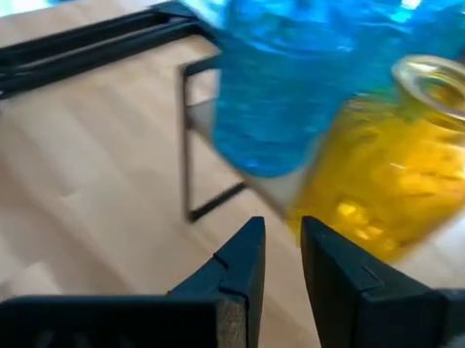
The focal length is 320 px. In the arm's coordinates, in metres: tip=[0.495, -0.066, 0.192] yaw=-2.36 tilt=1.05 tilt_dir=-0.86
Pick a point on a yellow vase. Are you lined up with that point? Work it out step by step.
Yellow vase: at (399, 174)
Where the gripper would land if lowered straight down: (239, 346)
Error right in the image ≈ 0.042 m
Error up in the image ≈ 0.018 m
Image right, in the arm's axes = (cos(yaw), sin(yaw)) = (cos(-2.36), sin(-2.36)) = (-0.710, -0.704)
Image up, in the arm's axes = (-sin(yaw), cos(yaw)) = (0.704, -0.710)
Move = error right × image right + error up × image up = 0.042 × (-0.710, -0.704) + 0.018 × (0.704, -0.710) = (-0.017, -0.042) m
Target = tip + move = (0.495, -0.066) + (-0.017, -0.042) = (0.478, -0.108) m
Distance to move = √((-0.017)² + (-0.042)²) = 0.045 m
Lined up (within 0.02 m)? 0.045 ≥ 0.02, so no
